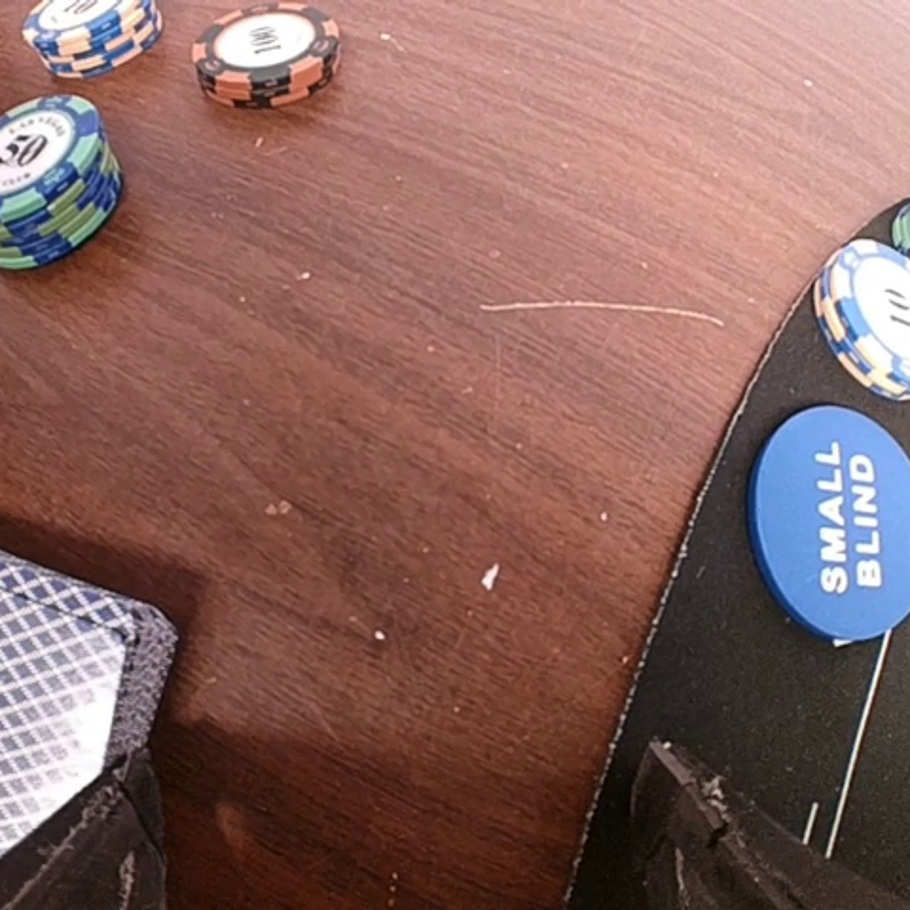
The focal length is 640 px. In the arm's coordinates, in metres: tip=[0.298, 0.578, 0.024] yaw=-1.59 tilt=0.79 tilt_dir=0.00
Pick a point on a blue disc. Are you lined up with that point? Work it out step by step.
Blue disc: pixel (838, 510)
Going straight down, the gripper lands at: (401, 788)
Offset right in the image ≈ 0.088 m
Offset up in the image ≈ 0.043 m
Image right, in the arm's axes = (cos(yaw), sin(yaw)) = (cos(-1.59), sin(-1.59)) = (-0.019, -1.000)
Image up, in the arm's axes = (-sin(yaw), cos(yaw)) = (1.000, -0.019)
Move = offset right × image right + offset up × image up = 0.088 × (-0.019, -1.000) + 0.043 × (1.000, -0.019) = (0.041, -0.089) m
Goal = tip + move = (0.298, 0.578) + (0.041, -0.089) = (0.339, 0.489) m
Distance to move = √(0.041² + (-0.089)²) = 0.098 m
Lined up (within 0.02 m)? 0.098 ≥ 0.02, so no
